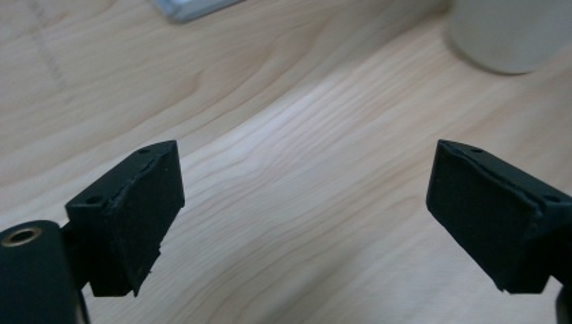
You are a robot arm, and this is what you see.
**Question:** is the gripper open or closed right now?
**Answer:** It's open, with a wide gap between the two fingers.

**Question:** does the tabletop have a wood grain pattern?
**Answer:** Yes, the surface shows a light wood grain.

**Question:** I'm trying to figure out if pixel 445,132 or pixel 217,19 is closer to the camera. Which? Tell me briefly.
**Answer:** Pixel 445,132 is the nearer one.

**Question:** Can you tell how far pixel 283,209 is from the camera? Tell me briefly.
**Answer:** 13.9 cm or so.

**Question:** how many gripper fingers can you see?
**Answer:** two

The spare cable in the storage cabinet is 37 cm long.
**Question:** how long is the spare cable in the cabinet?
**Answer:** 37 cm

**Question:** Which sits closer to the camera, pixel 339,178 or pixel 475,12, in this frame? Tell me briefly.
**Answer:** It looks like pixel 339,178 is nearer.

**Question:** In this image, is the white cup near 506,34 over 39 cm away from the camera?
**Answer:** no

